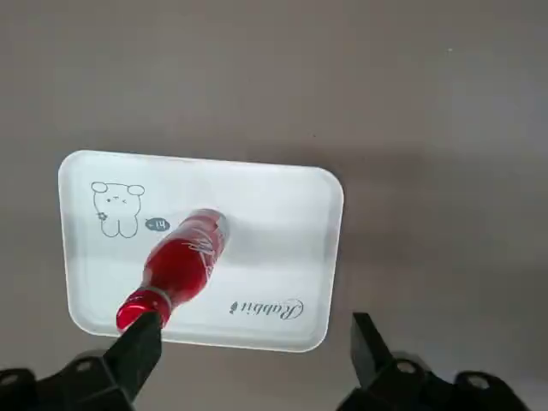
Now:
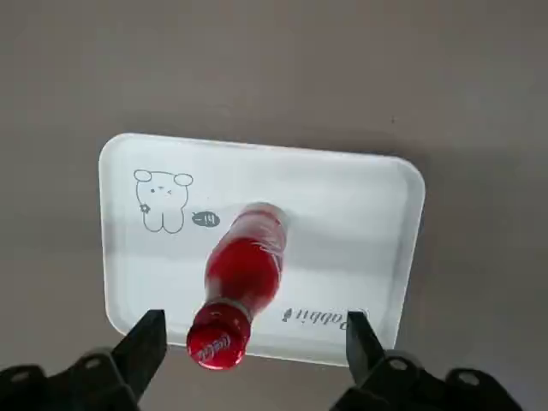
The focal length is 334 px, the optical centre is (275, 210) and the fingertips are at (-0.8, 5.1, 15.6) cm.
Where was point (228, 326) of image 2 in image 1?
[146, 307]
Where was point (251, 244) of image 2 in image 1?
[182, 244]
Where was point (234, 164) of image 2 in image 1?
[180, 176]
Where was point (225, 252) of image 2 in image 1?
[160, 250]
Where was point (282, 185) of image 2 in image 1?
[223, 193]
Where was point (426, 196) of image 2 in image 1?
[345, 200]
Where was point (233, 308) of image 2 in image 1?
[155, 294]
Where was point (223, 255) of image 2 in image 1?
[158, 253]
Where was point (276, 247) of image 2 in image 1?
[206, 246]
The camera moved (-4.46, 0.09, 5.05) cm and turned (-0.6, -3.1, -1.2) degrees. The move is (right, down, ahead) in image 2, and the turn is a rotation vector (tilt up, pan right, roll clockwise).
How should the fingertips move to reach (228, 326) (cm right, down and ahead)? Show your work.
Match in image 1: (146, 307)
Lens distortion: small
Without the rotation = (146, 307) rotated by (0.6, 3.1, 1.2) degrees = (165, 299)
Shift in x = 165 - 228 = -63 px
Pixels from centre = 165 - 275 = -110 px
Depth = (focal length * move right - pixels from centre * move ahead) / shift = (334 * (-4.46) - (-110) * 5.05) / (-63) = (-1489.64 - (-555.5)) / (-63) = -934.14 / (-63) = 14.8 cm
Right of the camera = (x - centre x) * depth / focal length = (228 - 275) * 14.8 / 334 = -2.1 cm
Down from the camera = (y - centre y) * depth / focal length = (326 - 210) * 14.8 / 334 = 5.1 cm
From the fingertips = (right, down, depth) - fingertips = (-2.1, 5.1, 14.8) - (-0.8, 5.1, 15.6) = (-1.3, 0.0, -0.8) cm
If I closed now, would that point be between the fingertips? yes
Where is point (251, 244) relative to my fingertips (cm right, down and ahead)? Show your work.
Match in image 1: (182, 244)
Lens distortion: small
Without the rotation = (182, 244) rotated by (0.6, 3.1, 1.2) degrees = (201, 238)
Shift in x = 201 - 251 = -50 px
Pixels from centre = 201 - 275 = -74 px
Depth = (focal length * move right - pixels from centre * move ahead) / shift = (334 * (-4.46) - (-74) * 5.05) / (-50) = (-1489.64 - (-373.7)) / (-50) = -1115.94 / (-50) = 22.3 cm
Right of the camera = (x - centre x) * depth / focal length = (251 - 275) * 22.3 / 334 = -1.6 cm
Down from the camera = (y - centre y) * depth / focal length = (244 - 210) * 22.3 / 334 = 2.3 cm
From the fingertips = (right, down, depth) - fingertips = (-1.6, 2.3, 22.3) - (-0.8, 5.1, 15.6) = (-0.8, -2.8, 6.7) cm
If I closed now, would that point be between the fingertips? no
